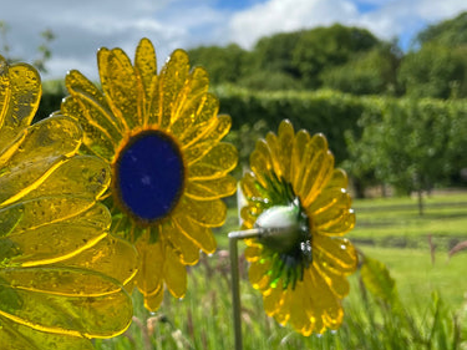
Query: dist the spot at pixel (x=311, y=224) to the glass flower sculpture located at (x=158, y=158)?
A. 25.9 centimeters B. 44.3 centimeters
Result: A
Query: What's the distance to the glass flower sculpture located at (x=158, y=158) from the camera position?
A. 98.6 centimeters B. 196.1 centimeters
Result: A
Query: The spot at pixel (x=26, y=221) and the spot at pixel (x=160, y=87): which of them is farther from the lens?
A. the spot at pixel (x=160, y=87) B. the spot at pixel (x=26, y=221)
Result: A
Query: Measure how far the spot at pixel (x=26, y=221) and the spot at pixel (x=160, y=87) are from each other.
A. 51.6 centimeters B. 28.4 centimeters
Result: B
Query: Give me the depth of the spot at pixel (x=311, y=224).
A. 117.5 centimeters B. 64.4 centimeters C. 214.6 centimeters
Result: A
